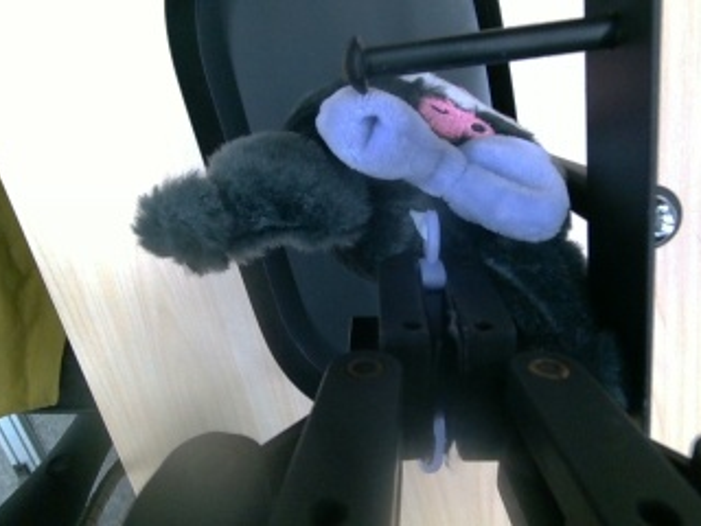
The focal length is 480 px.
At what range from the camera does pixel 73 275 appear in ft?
1.013

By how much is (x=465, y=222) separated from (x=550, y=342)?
31 millimetres

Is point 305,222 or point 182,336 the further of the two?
point 182,336

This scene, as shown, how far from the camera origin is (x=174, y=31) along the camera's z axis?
0.808ft

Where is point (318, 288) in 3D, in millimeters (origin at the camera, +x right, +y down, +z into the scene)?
(-19, 15, 290)

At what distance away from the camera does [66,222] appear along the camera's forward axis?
0.296 metres

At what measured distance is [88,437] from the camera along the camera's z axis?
580 millimetres

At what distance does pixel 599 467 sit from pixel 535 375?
0.018m

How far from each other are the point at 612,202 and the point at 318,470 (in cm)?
6.0

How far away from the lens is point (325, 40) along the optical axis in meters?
0.244

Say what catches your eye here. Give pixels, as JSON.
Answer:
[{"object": "black rack", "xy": [623, 198]}]

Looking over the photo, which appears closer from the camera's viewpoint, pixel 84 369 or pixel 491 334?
pixel 491 334

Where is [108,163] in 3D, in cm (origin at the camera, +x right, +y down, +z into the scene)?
(-13.7, -5.7, 28.0)

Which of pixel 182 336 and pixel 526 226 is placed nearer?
pixel 526 226

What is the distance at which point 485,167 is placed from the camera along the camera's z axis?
8.4 centimetres

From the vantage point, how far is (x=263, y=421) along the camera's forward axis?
0.332 m

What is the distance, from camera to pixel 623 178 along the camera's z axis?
0.070 meters

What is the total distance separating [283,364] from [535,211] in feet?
0.729
